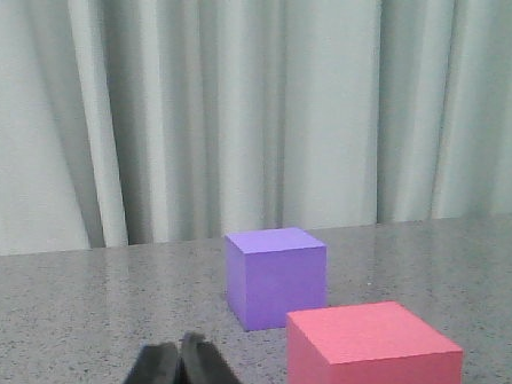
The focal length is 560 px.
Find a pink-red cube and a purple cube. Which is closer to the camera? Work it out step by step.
Pink-red cube: at (372, 373), depth: about 23.9 cm
Purple cube: at (275, 266), depth: about 40.0 cm
Comparison: 23.9 < 40.0
Closer: pink-red cube
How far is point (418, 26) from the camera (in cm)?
63.5
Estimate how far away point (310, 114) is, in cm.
65.8
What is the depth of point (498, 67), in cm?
68.1
